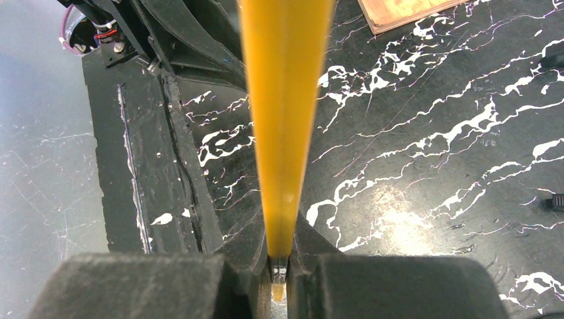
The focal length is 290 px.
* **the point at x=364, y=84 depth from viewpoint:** 0.344 m
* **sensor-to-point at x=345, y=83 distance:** 0.351 m
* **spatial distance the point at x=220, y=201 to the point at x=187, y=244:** 0.065 m
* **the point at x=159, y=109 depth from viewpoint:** 0.415 m
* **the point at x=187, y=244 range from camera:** 0.345 m
